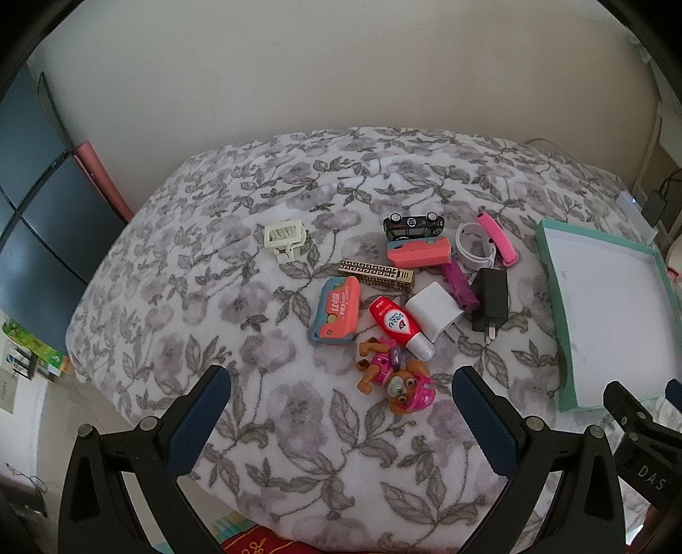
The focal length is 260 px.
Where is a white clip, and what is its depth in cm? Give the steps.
Location: (285, 237)
Endpoints: (264, 246), (305, 238)
Span in pixels = sqrt((305 - 264)^2 + (246 - 238)^2) = 42 px
True span: about 5.4 cm
Distance from the camera = focal length * true span / span in pixels = 260 * 5.4 / 42 = 33.4 cm
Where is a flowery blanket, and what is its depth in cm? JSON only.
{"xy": [313, 458], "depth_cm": 20.1}
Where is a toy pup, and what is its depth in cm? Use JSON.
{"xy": [410, 389], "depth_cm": 19.3}
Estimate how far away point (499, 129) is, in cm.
42.4
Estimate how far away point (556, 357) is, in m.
0.20
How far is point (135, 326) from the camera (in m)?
0.33
